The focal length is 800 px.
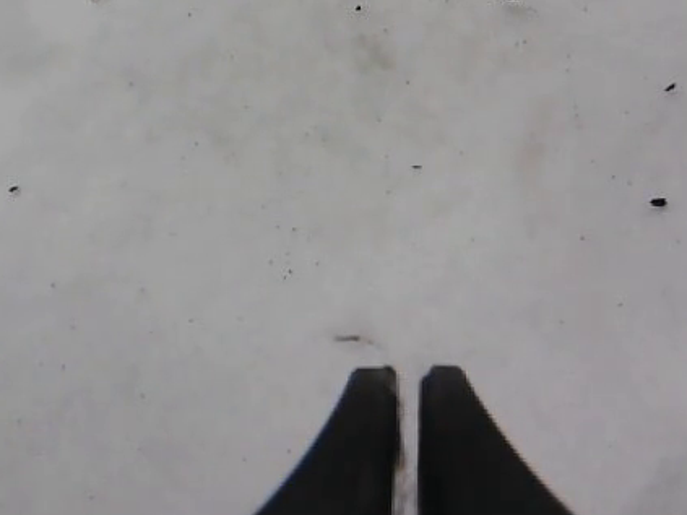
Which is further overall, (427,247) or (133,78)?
(133,78)

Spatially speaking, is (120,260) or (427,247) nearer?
(427,247)

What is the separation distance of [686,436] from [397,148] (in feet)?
0.44

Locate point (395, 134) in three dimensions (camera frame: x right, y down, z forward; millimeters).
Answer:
(19, -44, 282)

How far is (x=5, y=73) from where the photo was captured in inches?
15.07

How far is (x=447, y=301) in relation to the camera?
0.24 meters

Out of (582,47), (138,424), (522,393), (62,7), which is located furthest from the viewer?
(62,7)

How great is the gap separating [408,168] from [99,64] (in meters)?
0.17

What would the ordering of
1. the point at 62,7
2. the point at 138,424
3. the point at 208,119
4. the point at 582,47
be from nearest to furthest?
the point at 138,424 < the point at 582,47 < the point at 208,119 < the point at 62,7

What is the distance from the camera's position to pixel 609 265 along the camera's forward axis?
0.741 ft

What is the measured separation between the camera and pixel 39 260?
0.995 feet

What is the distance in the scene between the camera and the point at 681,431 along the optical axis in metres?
0.20

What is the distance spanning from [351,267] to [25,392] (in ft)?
0.37

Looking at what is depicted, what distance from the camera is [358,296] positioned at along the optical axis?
0.25 metres

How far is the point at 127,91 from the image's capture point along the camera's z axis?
0.34 metres

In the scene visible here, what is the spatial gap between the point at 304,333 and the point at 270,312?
15 mm

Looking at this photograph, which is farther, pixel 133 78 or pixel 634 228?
pixel 133 78

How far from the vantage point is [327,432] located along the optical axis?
3.86 inches

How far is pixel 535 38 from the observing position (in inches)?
11.31

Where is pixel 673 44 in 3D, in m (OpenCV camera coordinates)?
(0.113, -0.073, 0.265)

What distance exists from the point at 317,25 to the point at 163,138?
79 mm

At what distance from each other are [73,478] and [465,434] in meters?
0.18

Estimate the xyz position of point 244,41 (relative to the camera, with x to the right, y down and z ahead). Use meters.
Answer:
(-0.042, -0.092, 0.341)
